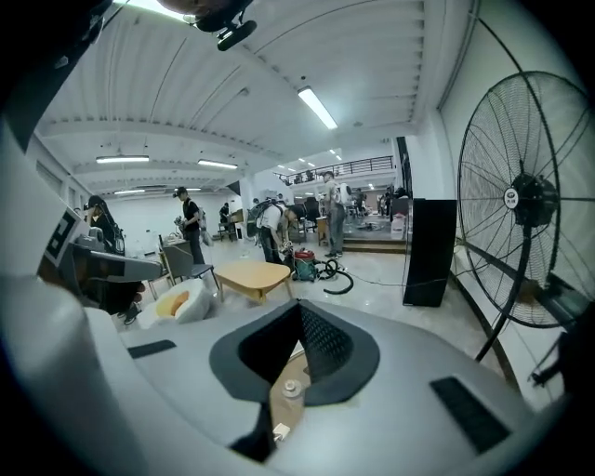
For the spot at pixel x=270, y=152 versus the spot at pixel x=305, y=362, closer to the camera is the spot at pixel x=305, y=362.
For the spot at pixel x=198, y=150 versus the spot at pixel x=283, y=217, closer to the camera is the spot at pixel x=283, y=217.
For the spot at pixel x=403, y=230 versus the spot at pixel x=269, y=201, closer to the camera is the spot at pixel x=269, y=201.
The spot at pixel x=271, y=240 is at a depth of 2.11 metres.
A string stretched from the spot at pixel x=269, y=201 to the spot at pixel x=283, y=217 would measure 0.31 metres.
